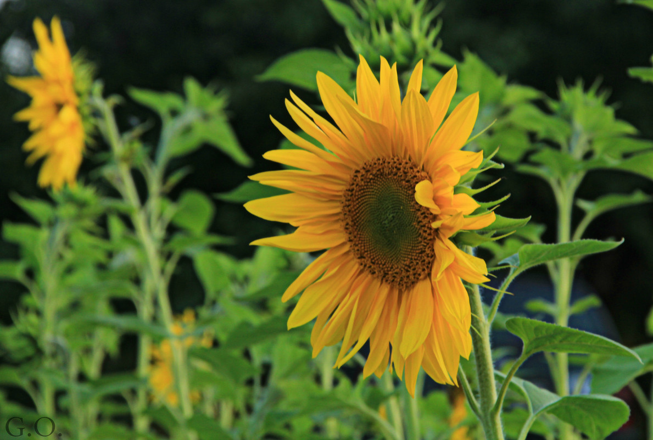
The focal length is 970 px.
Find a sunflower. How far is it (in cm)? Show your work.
Position in the image: (380, 221)
Opposite edges: (362, 59), (412, 393)
Size in pixels = √((412 - 362)² + (393 - 59)²) = 338 px
Real size ≈ 19.6 cm
Depth = focal length · real size / size in pixels = 970 · 19.6 / 338 = 56.2 cm
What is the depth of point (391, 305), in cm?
57.3
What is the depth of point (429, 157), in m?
0.544
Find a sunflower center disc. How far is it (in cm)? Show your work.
Position in the image: (389, 221)
Opposite edges: (373, 160), (405, 288)
Size in pixels = √((405 - 373)² + (288 - 160)²) = 132 px
Real size ≈ 7.8 cm
Depth = focal length · real size / size in pixels = 970 · 7.8 / 132 = 57.3 cm
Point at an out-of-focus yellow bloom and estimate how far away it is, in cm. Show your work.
Position in the image: (52, 110)
Opposite edges: (38, 18), (58, 188)
Size in pixels = √((58 - 38)² + (188 - 18)²) = 171 px
Real size ≈ 18.4 cm
Depth = focal length · real size / size in pixels = 970 · 18.4 / 171 = 104.4 cm
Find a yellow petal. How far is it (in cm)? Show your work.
Position in the image: (291, 207)
Opposite edges: (245, 207), (340, 207)
Size in pixels = 340 - 245 = 95 px
Real size ≈ 5.8 cm
Depth = focal length · real size / size in pixels = 970 · 5.8 / 95 = 59.2 cm
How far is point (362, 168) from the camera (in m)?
0.579
